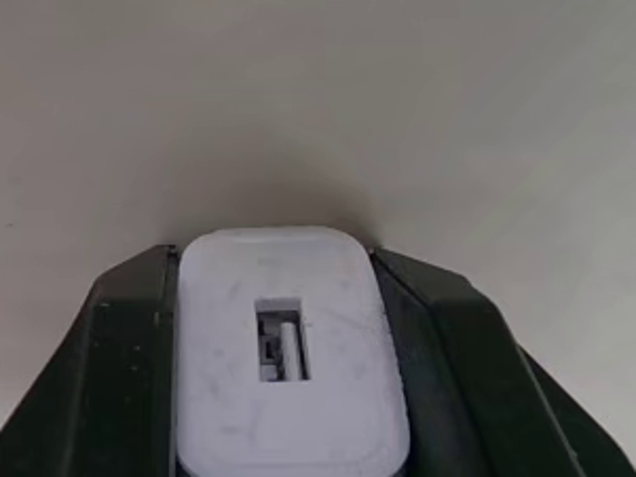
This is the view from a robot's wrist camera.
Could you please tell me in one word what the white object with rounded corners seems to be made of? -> Plastic
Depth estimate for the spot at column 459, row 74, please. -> 8.9cm
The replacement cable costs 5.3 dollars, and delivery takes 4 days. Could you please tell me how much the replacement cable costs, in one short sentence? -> The replacement cable costs 5.3 dollars.
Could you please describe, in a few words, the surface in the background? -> A plain, light grey surface
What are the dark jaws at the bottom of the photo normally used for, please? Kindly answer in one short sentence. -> They are normally used for gripping and holding objects.
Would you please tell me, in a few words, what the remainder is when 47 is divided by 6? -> The remainder is 5
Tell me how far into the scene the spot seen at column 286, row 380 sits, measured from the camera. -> 8.2cm
